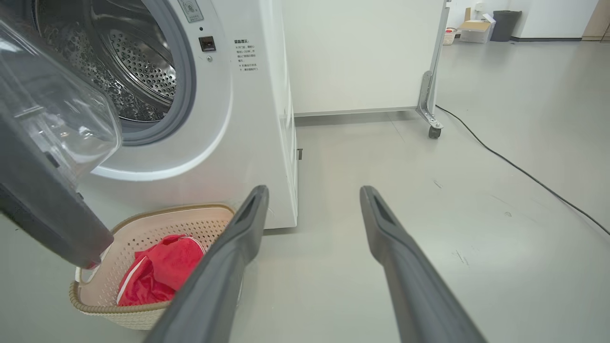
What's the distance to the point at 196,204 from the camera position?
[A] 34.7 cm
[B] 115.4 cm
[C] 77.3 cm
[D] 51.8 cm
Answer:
D
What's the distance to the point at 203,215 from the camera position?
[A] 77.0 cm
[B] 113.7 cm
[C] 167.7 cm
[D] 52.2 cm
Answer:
D
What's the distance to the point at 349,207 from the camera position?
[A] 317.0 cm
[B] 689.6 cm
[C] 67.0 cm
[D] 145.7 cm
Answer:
C
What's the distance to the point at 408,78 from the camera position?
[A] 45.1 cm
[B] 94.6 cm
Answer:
B
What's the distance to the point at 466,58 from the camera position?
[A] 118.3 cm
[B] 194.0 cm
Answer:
B
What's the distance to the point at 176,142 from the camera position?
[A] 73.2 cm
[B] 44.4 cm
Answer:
B
